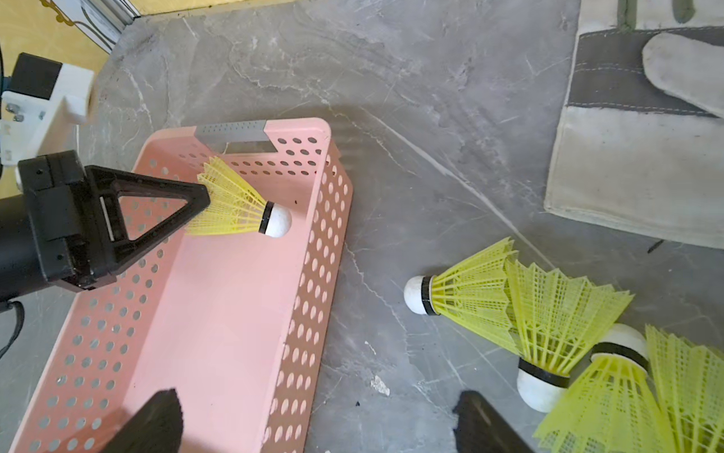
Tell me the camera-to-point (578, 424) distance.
It's about 8.8 in away.

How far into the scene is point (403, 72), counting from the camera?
Somewhere near 15.7 in.

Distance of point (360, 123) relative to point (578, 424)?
The distance is about 11.0 in.

